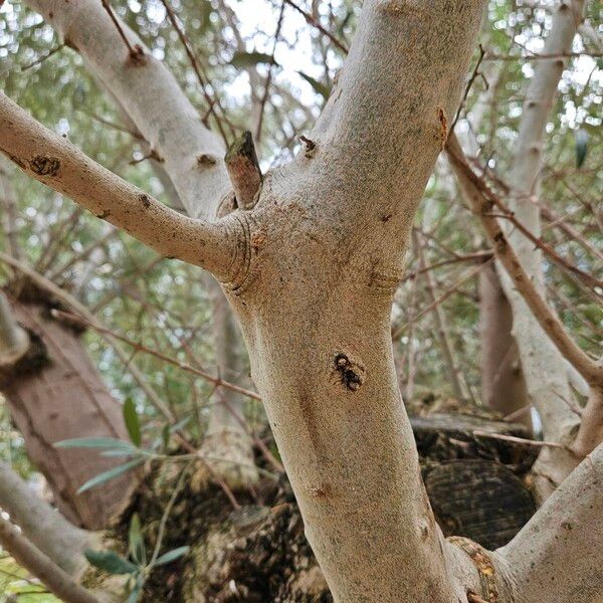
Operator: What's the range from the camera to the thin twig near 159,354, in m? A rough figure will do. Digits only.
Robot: 0.69
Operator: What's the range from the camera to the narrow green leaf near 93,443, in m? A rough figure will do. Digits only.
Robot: 0.79
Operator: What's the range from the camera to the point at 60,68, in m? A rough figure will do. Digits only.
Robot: 1.14
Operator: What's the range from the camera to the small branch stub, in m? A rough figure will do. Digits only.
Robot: 0.51
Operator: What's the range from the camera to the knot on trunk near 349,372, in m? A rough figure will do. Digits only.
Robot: 0.49
